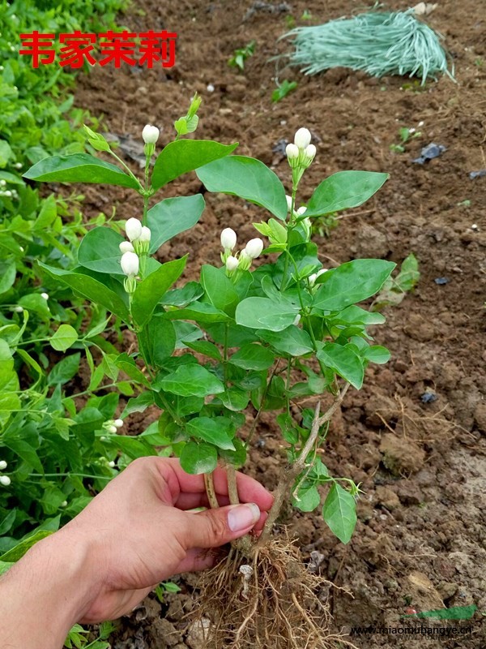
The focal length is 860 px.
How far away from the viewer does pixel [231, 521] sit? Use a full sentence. Pixel [231, 521] sits 757 millimetres from the camera.
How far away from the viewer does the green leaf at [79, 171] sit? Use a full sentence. The green leaf at [79, 171] sits 599 millimetres from the camera.
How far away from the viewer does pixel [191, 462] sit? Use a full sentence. Pixel [191, 462] sits 676 millimetres from the camera.
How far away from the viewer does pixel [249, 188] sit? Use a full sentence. Pixel [249, 188] sits 640 millimetres from the camera.
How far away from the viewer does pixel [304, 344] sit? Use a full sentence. Pixel [304, 344] sits 639 millimetres from the camera.
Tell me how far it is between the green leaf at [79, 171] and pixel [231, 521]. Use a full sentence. The Euclidean distance from the green leaf at [79, 171] to pixel [231, 521] measures 337 millimetres.
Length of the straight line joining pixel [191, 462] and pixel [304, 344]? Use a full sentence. The straight-line distance between pixel [191, 462] and pixel [304, 344] is 132 millimetres.
